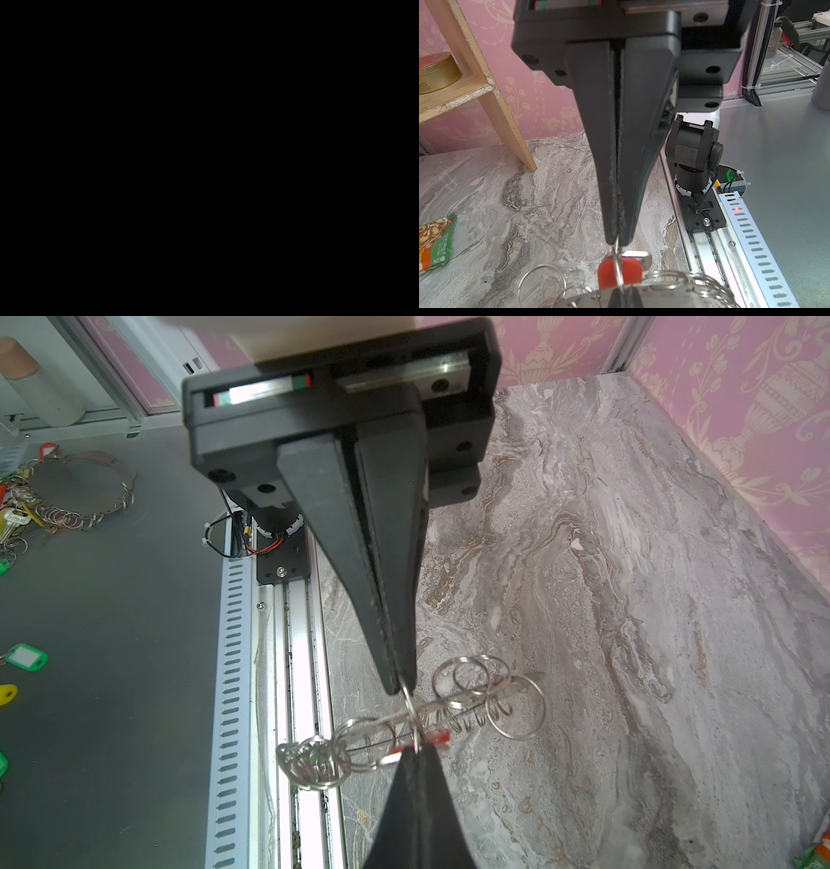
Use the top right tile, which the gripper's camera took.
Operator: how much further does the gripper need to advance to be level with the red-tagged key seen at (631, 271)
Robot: 1.4 centimetres along the approach axis.
